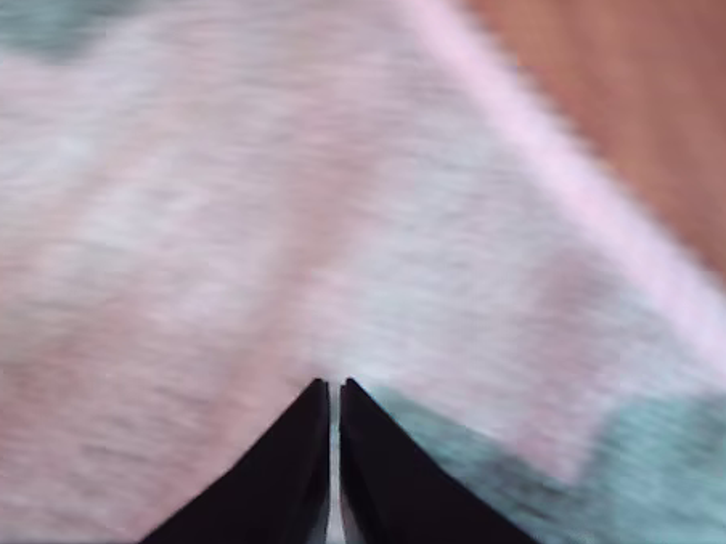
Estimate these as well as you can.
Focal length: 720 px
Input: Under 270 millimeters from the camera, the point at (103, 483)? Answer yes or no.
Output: Yes.
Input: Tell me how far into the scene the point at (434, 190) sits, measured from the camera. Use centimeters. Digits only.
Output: 14.9
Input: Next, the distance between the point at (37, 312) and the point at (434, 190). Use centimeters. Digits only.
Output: 9.1
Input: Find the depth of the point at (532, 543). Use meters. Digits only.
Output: 0.080
